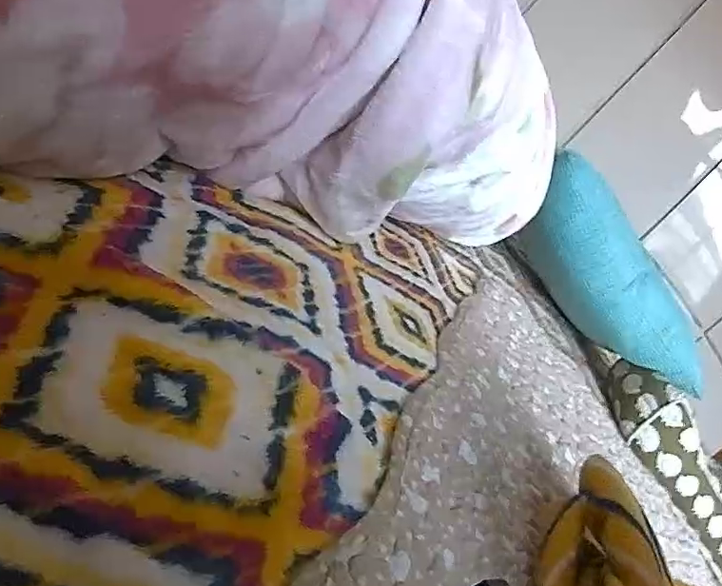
Q1. How far into the scene is the surface at (586,341), counting from the camera?
A1. 100.8 centimetres

Q2. the depth at the dotted green cushion at pixel (692,491)?
A2. 73.4 centimetres

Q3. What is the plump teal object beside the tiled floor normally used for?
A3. Resting or supporting the head

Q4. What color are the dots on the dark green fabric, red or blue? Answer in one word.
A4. White

Q5. Say the depth of the teal pillow at pixel (606,282).
A5. 77.0 centimetres

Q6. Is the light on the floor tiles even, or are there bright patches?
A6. There are bright patches

